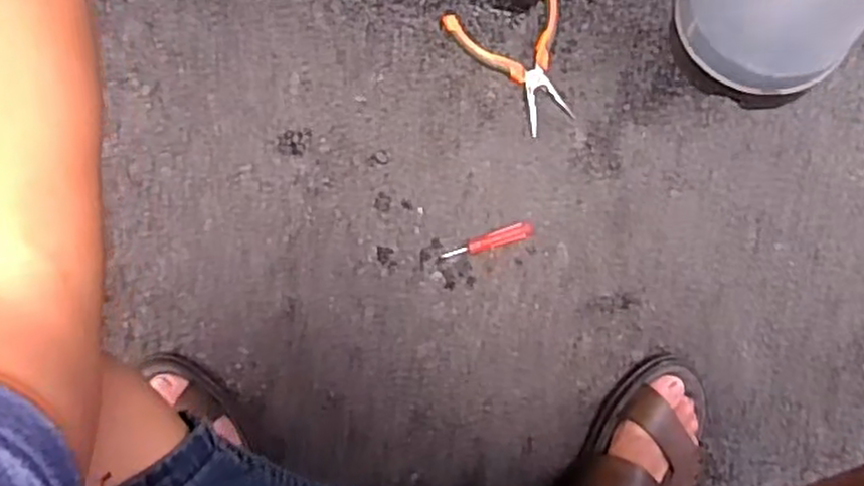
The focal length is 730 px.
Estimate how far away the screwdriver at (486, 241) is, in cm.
71.0
